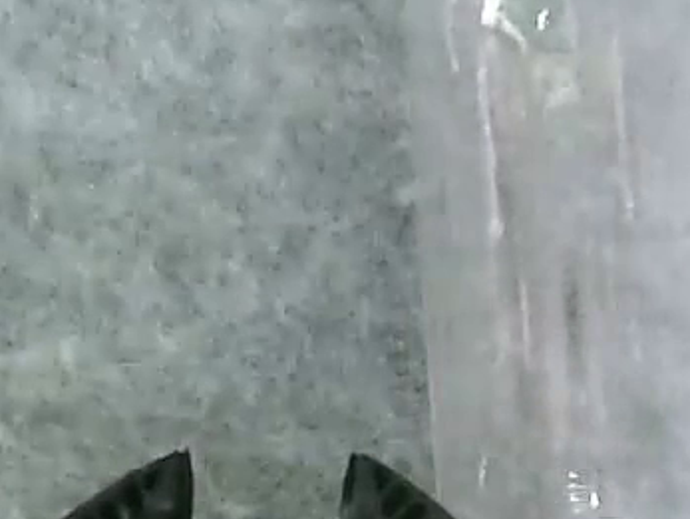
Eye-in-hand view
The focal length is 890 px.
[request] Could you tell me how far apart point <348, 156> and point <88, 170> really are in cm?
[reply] about 4.0 centimeters
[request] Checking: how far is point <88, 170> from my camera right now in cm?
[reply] about 13.3 centimeters
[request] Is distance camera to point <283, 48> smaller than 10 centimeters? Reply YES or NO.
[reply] NO
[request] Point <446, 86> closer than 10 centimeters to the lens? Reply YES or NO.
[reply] NO
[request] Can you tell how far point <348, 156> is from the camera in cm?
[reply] about 14.5 centimeters
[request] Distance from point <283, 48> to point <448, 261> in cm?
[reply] about 4.3 centimeters
